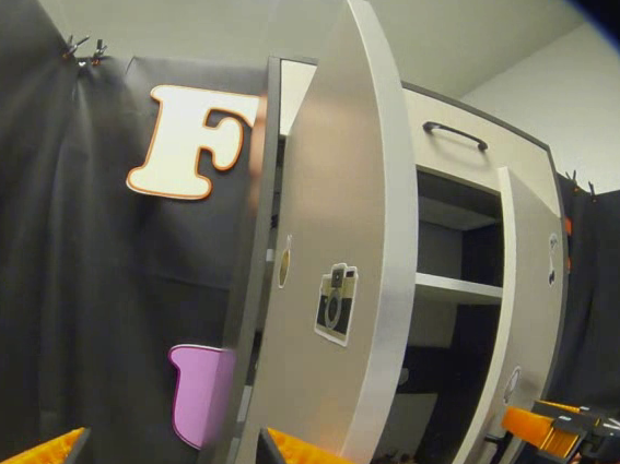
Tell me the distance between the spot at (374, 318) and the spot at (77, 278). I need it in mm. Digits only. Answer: 674
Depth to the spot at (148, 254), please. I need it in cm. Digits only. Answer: 66.0
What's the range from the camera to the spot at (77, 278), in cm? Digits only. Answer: 58.4
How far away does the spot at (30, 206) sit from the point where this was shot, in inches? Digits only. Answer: 18.8
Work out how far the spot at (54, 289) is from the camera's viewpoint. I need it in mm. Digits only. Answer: 532
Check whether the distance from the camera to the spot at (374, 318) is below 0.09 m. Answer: No.
